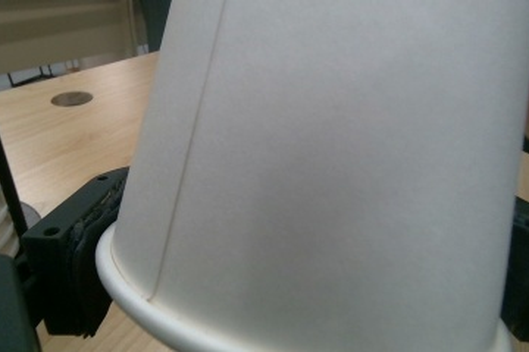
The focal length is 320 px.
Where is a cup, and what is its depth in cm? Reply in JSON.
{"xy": [334, 169], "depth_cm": 4.8}
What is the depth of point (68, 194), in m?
0.259
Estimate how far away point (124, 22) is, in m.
1.527
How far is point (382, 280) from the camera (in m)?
0.048
